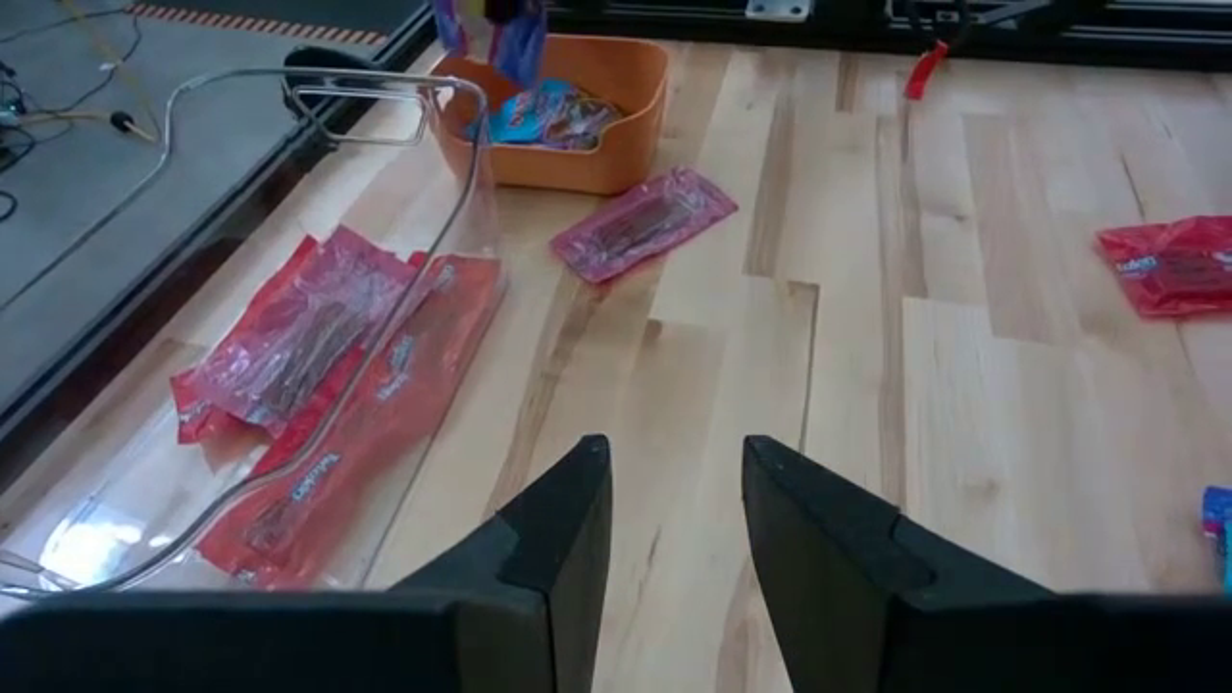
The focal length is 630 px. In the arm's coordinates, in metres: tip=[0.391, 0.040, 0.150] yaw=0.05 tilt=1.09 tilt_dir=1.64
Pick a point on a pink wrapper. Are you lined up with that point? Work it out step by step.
Pink wrapper: pixel (674, 205)
Going straight down, the gripper lands: below the image
Offset right in the image ~ 0.018 m
Offset up in the image ~ 0.270 m
Image right, in the arm's axes = (cos(yaw), sin(yaw)) = (cos(0.05), sin(0.05)) = (0.999, 0.050)
Image up, in the arm's axes = (-sin(yaw), cos(yaw)) = (-0.050, 0.999)
Move = offset right * image right + offset up * image up = 0.018 * (0.999, 0.050) + 0.270 * (-0.050, 0.999) = (0.004, 0.271) m
New position = tip + move = (0.391, 0.040) + (0.004, 0.271) = (0.395, 0.311) m
Distance to move = sqrt(0.004**2 + 0.271**2) = 0.271 m
Lined up (within 0.02 m)? 0.271 >= 0.02, so no
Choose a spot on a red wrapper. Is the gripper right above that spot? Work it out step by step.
Red wrapper: pixel (272, 541)
Going straight down, the gripper lands: below the image
Offset right in the image ~ -0.163 m
Offset up in the image ~ 0.057 m
Image right, in the arm's axes = (cos(yaw), sin(yaw)) = (cos(0.05), sin(0.05)) = (0.999, 0.050)
Image up, in the arm's axes = (-sin(yaw), cos(yaw)) = (-0.050, 0.999)
Move = offset right * image right + offset up * image up = -0.163 * (0.999, 0.050) + 0.057 * (-0.050, 0.999) = (-0.166, 0.049) m
New position = tip + move = (0.391, 0.040) + (-0.166, 0.049) = (0.225, 0.089) m
Distance to move = sqrt((-0.166)**2 + 0.049**2) = 0.173 m
Lined up (within 0.02 m)? 0.173 >= 0.02, so no
